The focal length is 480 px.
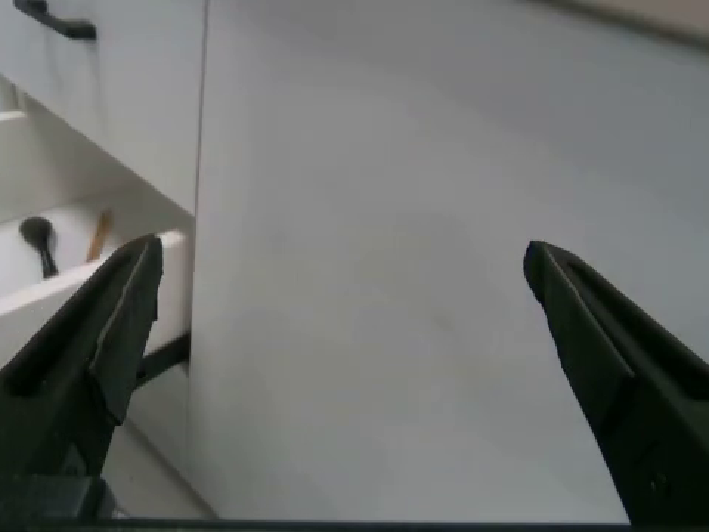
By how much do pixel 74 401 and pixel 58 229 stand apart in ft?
1.979

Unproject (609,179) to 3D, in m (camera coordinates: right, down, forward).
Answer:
(0.101, -0.034, 0.201)

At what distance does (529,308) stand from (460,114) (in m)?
0.096

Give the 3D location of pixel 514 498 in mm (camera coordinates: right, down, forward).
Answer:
(89, 130, 279)

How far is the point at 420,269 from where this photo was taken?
26.4 centimetres

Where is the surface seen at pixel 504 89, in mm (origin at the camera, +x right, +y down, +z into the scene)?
(63, -75, 212)

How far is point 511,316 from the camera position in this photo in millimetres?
243

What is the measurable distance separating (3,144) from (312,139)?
483 millimetres

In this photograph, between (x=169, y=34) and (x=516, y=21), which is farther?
(x=169, y=34)

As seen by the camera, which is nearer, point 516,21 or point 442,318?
point 516,21

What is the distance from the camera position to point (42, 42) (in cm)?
46.2

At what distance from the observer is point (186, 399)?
1.656ft

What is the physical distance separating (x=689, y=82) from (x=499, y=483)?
0.217m

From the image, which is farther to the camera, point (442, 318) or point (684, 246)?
point (442, 318)

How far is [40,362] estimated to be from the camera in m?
0.076

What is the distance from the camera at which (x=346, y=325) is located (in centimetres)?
31.0

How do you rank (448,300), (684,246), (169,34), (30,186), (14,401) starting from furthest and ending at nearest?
(30,186)
(169,34)
(448,300)
(684,246)
(14,401)

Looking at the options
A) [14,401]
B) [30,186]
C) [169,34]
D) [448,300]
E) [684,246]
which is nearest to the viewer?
[14,401]

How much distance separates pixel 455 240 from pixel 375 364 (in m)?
0.103

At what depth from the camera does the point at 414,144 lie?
0.243 m

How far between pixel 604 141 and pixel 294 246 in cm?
18.3

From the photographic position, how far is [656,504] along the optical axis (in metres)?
0.082

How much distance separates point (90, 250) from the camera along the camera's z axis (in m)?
0.558
